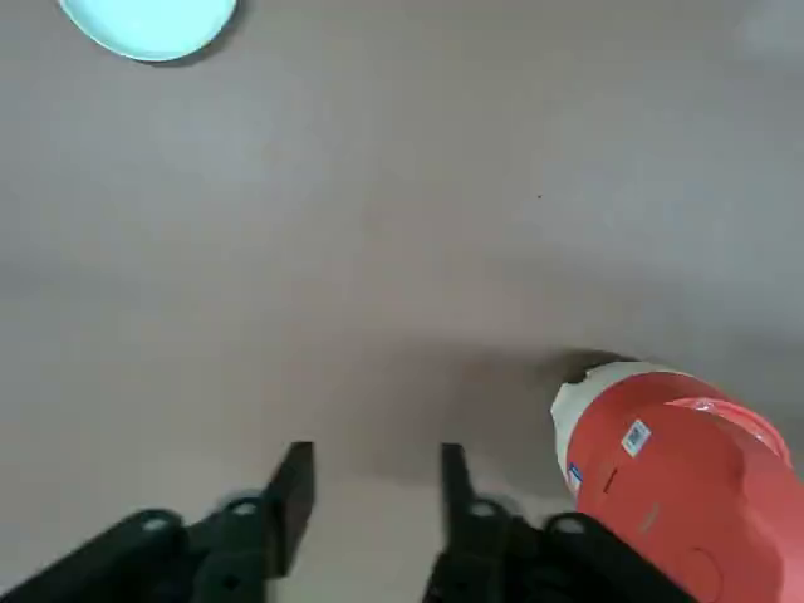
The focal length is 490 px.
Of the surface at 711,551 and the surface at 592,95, the surface at 592,95 is lower.
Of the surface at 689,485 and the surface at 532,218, the surface at 689,485 is higher.
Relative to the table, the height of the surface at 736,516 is 297 mm.
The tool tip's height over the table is 398 mm.
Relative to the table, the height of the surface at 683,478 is 256 mm.
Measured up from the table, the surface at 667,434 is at 217 mm.
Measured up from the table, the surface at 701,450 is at 252 mm.
